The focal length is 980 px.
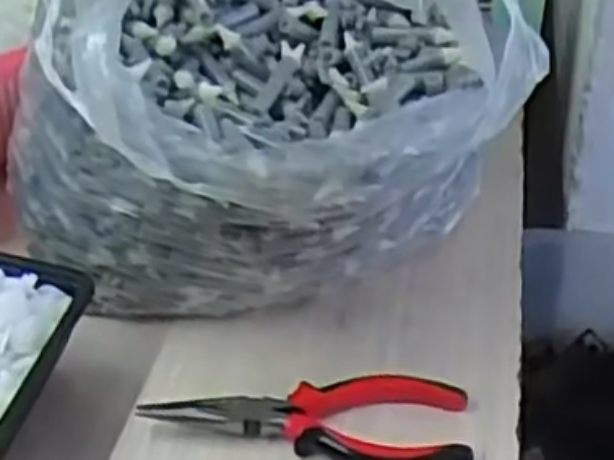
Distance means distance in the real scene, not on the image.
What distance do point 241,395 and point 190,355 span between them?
0.144 feet

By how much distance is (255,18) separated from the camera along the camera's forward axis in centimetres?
52.6

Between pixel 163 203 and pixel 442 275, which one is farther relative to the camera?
pixel 442 275

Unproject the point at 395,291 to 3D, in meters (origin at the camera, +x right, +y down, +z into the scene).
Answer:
(0.052, 0.036, 0.575)

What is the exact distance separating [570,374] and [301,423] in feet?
1.182

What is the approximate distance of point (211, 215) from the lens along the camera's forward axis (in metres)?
0.460

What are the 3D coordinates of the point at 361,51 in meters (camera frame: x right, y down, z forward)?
(0.029, -0.095, 0.522)

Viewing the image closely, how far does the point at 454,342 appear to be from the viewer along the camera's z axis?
543 mm

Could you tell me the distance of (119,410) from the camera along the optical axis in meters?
0.516

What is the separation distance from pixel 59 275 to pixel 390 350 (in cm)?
18.1

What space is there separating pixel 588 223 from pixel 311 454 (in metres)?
0.356

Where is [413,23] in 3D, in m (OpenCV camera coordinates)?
(0.057, -0.111, 0.527)

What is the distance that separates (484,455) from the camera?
1.576ft

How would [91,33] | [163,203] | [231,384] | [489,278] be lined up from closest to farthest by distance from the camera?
[91,33] → [163,203] → [231,384] → [489,278]

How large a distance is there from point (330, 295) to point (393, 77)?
0.448ft

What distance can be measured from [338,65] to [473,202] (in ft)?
0.536

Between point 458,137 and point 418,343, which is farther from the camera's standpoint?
point 418,343

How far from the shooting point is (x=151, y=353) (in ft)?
1.765

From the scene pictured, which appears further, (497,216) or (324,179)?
(497,216)

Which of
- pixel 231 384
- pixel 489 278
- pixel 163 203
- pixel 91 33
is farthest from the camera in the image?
pixel 489 278

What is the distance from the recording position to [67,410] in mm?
514

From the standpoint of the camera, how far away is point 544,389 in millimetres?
769

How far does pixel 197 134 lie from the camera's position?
43.4 cm
